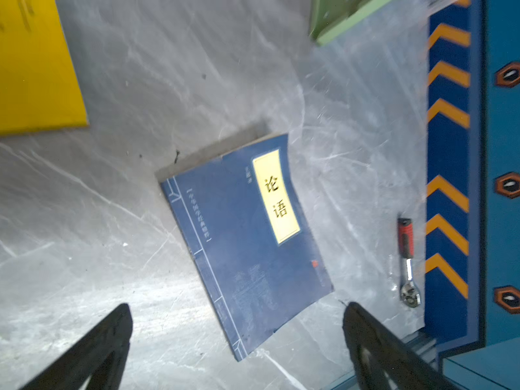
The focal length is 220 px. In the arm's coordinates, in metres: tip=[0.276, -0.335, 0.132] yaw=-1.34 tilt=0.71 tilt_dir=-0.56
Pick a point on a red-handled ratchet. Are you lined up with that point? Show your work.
Red-handled ratchet: pixel (407, 256)
Where the gripper would land if it went straight down: (166, 254)
Gap right in the picture: about 0.412 m
Gap up in the picture: about -0.054 m
Picture right, in the arm's axes = (cos(yaw), sin(yaw)) = (cos(-1.34), sin(-1.34)) = (0.229, -0.973)
Picture up, in the arm's axes = (-sin(yaw), cos(yaw)) = (0.973, 0.229)
Move = gap right * picture right + gap up * picture up = 0.412 * (0.229, -0.973) + (-0.054) * (0.973, 0.229) = (0.042, -0.413) m
Target = tip + move = (0.276, -0.335) + (0.042, -0.413) = (0.318, -0.748) m
Distance to move = sqrt(0.042^2 + (-0.413)^2) = 0.415 m
Lined up (within 0.02 m)? 0.415 >= 0.02, so no
